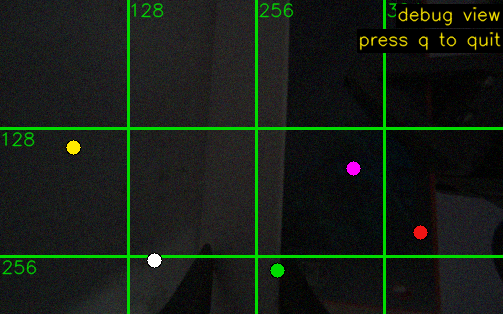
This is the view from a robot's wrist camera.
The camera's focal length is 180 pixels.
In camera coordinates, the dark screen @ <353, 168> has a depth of 4.5 inches.
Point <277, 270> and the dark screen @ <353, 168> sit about 3.1 inches from each other.
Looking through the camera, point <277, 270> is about 2.9 inches away.
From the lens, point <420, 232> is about 4.2 inches away.
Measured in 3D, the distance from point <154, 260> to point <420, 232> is 6.4 inches.
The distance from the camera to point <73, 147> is 3.4 inches.
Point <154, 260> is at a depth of 4.2 inches.
